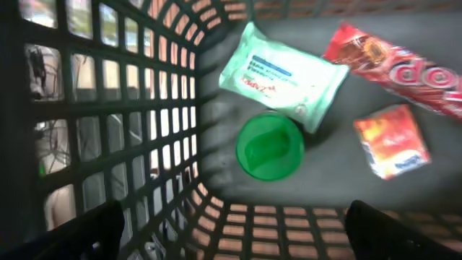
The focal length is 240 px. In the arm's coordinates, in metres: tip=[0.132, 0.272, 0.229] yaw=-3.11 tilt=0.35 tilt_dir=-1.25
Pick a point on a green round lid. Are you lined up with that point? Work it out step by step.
Green round lid: pixel (270, 146)
Going straight down, the gripper lands at: (246, 149)
Offset right in the image ≈ 0.023 m
Offset up in the image ≈ 0.003 m
Image right, in the arm's axes = (cos(yaw), sin(yaw)) = (cos(-3.11), sin(-3.11)) = (-1.000, -0.032)
Image up, in the arm's axes = (-sin(yaw), cos(yaw)) = (0.032, -1.000)
Move = offset right * image right + offset up * image up = 0.023 * (-1.000, -0.032) + 0.003 * (0.032, -1.000) = (-0.023, -0.004) m
Target = tip + move = (0.132, 0.272) + (-0.023, -0.004) = (0.109, 0.268) m
Distance to move = sqrt((-0.023)^2 + (-0.004)^2) = 0.023 m
Lined up (within 0.02 m)? 0.023 >= 0.02, so no
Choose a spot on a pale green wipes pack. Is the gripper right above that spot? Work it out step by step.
Pale green wipes pack: pixel (281, 73)
Going straight down, the gripper lands at: (246, 149)
Offset right in the image ≈ 0.036 m
Offset up in the image ≈ 0.078 m
Image right, in the arm's axes = (cos(yaw), sin(yaw)) = (cos(-3.11), sin(-3.11)) = (-1.000, -0.032)
Image up, in the arm's axes = (-sin(yaw), cos(yaw)) = (0.032, -1.000)
Move = offset right * image right + offset up * image up = 0.036 * (-1.000, -0.032) + 0.078 * (0.032, -1.000) = (-0.034, -0.079) m
Target = tip + move = (0.132, 0.272) + (-0.034, -0.079) = (0.098, 0.193) m
Distance to move = sqrt((-0.034)^2 + (-0.079)^2) = 0.086 m
Lined up (within 0.02 m)? 0.086 >= 0.02, so no
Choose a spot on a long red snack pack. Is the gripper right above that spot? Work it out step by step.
Long red snack pack: pixel (398, 65)
Going straight down, the gripper lands at: (246, 149)
Offset right in the image ≈ 0.166 m
Offset up in the image ≈ 0.088 m
Image right, in the arm's axes = (cos(yaw), sin(yaw)) = (cos(-3.11), sin(-3.11)) = (-1.000, -0.032)
Image up, in the arm's axes = (-sin(yaw), cos(yaw)) = (0.032, -1.000)
Move = offset right * image right + offset up * image up = 0.166 * (-1.000, -0.032) + 0.088 * (0.032, -1.000) = (-0.163, -0.093) m
Target = tip + move = (0.132, 0.272) + (-0.163, -0.093) = (-0.031, 0.179) m
Distance to move = sqrt((-0.163)^2 + (-0.093)^2) = 0.188 m
Lined up (within 0.02 m)? 0.188 >= 0.02, so no
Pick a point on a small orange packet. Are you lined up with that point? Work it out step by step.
Small orange packet: pixel (393, 139)
Going straight down, the gripper lands at: (246, 149)
Offset right in the image ≈ 0.160 m
Offset up in the image ≈ 0.005 m
Image right, in the arm's axes = (cos(yaw), sin(yaw)) = (cos(-3.11), sin(-3.11)) = (-1.000, -0.032)
Image up, in the arm's axes = (-sin(yaw), cos(yaw)) = (0.032, -1.000)
Move = offset right * image right + offset up * image up = 0.160 * (-1.000, -0.032) + 0.005 * (0.032, -1.000) = (-0.160, -0.010) m
Target = tip + move = (0.132, 0.272) + (-0.160, -0.010) = (-0.028, 0.262) m
Distance to move = sqrt((-0.160)^2 + (-0.010)^2) = 0.160 m
Lined up (within 0.02 m)? 0.160 >= 0.02, so no
